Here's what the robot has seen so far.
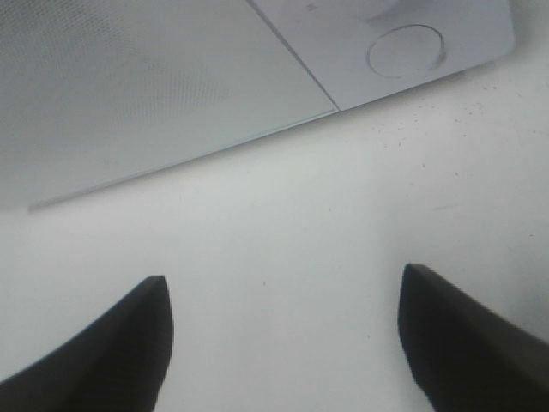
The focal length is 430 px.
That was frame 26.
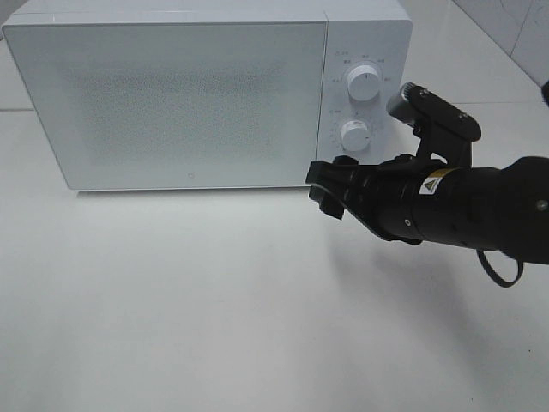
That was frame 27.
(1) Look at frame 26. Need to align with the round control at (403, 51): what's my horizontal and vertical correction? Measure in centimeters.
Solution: right 6.2 cm, up 6.1 cm
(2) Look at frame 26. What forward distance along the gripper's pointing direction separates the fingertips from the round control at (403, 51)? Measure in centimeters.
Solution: 10.8 cm
